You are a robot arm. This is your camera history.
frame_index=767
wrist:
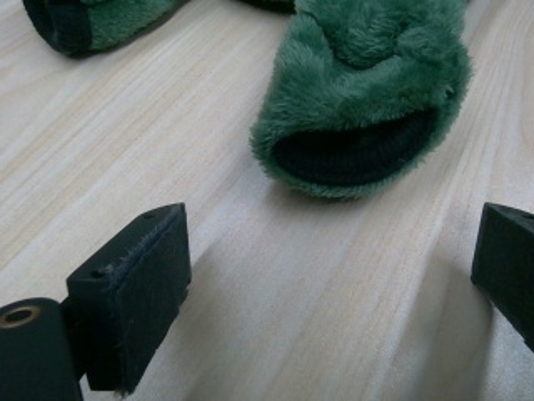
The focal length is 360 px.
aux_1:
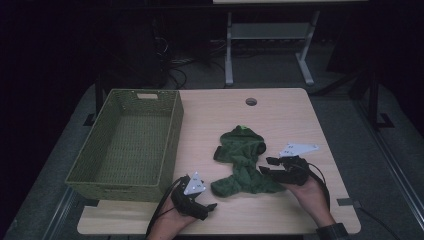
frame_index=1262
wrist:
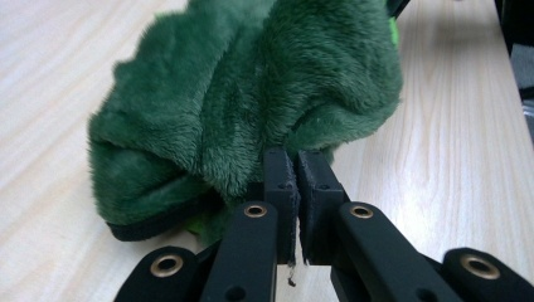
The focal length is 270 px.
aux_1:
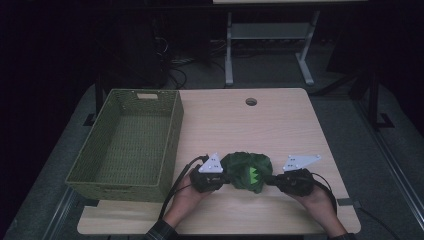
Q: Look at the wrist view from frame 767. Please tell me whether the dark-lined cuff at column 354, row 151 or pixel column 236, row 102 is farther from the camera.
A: Pixel column 236, row 102
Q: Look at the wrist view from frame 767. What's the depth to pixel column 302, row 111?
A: 91 mm
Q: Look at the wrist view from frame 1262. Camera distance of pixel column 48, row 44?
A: 227 mm
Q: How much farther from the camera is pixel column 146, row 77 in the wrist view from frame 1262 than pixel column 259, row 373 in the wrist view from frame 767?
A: 23 mm
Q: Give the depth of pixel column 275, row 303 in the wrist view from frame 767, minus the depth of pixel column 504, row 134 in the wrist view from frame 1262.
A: -85 mm
